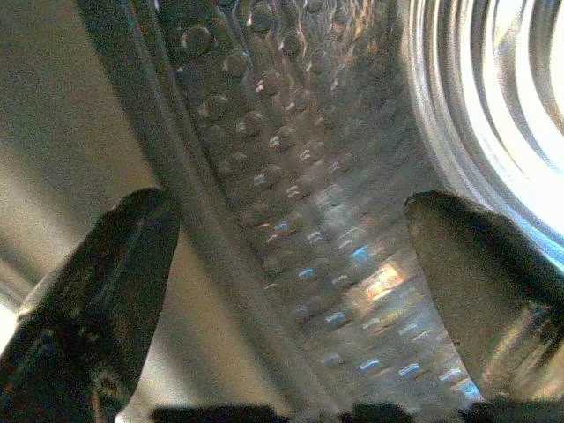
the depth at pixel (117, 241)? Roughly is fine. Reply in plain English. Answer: The distance from the camera to pixel (117, 241) is 7 centimeters.
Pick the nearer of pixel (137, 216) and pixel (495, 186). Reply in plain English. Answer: Between pixel (137, 216) and pixel (495, 186), the one closer to the camera is pixel (137, 216).
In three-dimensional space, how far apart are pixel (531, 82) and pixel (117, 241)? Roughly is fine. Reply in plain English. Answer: The vector from pixel (531, 82) to pixel (117, 241) has a length of 47 centimeters.
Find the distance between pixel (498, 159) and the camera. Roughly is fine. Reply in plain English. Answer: Relative to the camera, pixel (498, 159) sits at a depth of 41 centimeters.
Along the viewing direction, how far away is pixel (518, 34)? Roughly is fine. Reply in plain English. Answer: Looking through the camera, pixel (518, 34) is about 38 centimeters away.
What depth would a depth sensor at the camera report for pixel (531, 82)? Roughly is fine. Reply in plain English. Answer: The photo places pixel (531, 82) at a depth of 39 centimeters.
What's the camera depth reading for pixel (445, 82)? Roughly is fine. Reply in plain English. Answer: The distance from the camera to pixel (445, 82) is 40 centimeters.
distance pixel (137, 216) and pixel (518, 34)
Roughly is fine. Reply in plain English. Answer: Taking depth into account, pixel (137, 216) and pixel (518, 34) are 46 centimeters apart.
